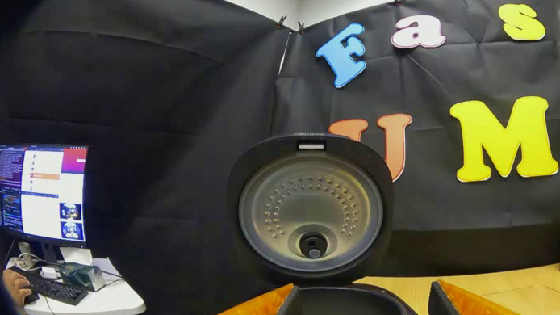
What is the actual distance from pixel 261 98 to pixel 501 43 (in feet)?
3.229

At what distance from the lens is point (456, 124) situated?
2.082ft

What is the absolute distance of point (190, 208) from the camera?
35.29 inches

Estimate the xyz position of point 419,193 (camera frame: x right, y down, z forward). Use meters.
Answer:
(0.418, 0.123, 0.684)

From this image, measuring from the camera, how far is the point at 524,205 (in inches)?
17.52

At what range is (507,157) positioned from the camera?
0.503 m

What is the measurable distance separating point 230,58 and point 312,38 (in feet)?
1.378

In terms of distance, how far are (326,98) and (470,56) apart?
23.00 inches

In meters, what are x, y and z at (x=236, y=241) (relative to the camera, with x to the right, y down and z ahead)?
(-0.067, 0.125, 0.334)

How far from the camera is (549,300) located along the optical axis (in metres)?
0.208

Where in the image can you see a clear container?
(532,302)

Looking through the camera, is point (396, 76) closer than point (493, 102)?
No

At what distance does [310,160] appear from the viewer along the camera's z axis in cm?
29.9

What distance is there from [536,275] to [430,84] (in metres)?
0.767

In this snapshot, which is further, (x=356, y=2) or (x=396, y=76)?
(x=356, y=2)

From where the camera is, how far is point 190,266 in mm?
839

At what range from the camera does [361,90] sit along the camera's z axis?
911mm

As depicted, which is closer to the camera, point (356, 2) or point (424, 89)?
point (424, 89)

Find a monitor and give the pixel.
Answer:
(41, 195)
